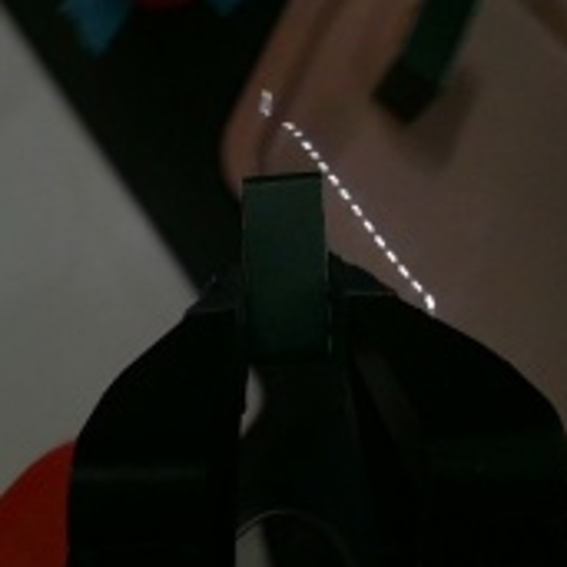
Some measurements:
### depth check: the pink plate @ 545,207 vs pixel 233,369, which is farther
Looks like the pink plate @ 545,207.

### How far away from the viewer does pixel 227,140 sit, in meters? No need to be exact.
I'd say 0.23 meters.

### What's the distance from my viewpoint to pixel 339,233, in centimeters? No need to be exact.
Roughly 24 centimeters from the viewpoint.

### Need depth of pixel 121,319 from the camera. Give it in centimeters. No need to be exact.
Pixel 121,319 sits about 23 centimeters away.

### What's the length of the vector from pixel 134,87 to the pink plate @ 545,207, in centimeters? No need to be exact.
About 20 centimeters.

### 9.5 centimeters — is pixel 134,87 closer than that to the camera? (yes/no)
no

